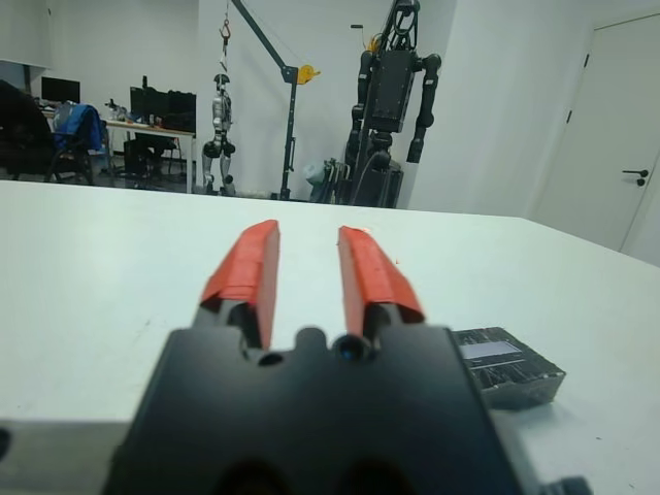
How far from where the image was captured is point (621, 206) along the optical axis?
208.5 centimetres

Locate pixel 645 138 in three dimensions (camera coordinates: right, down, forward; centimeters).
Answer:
(217.4, -79.5, 193.2)

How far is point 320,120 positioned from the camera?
2623 millimetres

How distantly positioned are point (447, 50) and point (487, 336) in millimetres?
2826

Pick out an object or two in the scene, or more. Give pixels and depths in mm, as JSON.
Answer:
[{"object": "parked humanoid", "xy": [392, 92], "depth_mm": 1516}, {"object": "lid", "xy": [496, 353], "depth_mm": 213}]

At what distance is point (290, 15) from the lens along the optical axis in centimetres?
234.6

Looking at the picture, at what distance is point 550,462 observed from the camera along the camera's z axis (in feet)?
0.55

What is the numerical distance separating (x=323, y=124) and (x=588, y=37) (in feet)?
7.19

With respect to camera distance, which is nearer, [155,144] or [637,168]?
[637,168]

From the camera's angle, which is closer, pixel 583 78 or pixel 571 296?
pixel 571 296

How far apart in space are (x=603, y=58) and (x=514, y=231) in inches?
105.53

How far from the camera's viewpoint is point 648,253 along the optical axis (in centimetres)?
188.6

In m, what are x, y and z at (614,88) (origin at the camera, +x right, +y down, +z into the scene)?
(2.173, -1.239, 2.139)

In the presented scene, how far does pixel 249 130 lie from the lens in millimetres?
2589

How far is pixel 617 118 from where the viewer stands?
6.950 feet

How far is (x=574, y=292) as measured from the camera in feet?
1.35

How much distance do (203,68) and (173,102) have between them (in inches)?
15.10

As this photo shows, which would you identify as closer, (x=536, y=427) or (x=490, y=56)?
(x=536, y=427)
